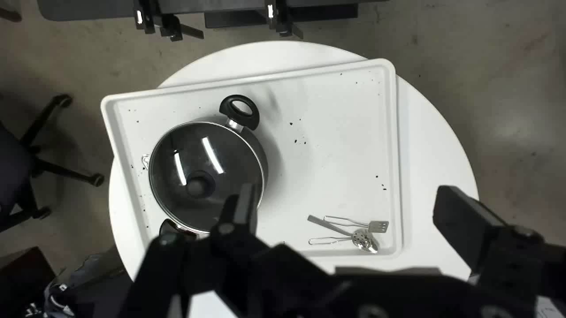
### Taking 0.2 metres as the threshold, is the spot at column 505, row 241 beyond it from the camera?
no

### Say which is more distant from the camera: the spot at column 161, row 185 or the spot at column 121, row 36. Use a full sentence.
Ranking the spot at column 161, row 185 and the spot at column 121, row 36 by depth, the farther comes out as the spot at column 121, row 36.

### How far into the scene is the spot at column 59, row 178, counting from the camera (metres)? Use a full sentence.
The picture puts the spot at column 59, row 178 at a depth of 1.83 metres.

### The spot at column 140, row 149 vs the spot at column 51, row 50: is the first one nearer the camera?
yes

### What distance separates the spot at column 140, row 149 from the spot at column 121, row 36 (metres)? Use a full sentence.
The real-world distance between the spot at column 140, row 149 and the spot at column 121, row 36 is approximately 0.97 metres.

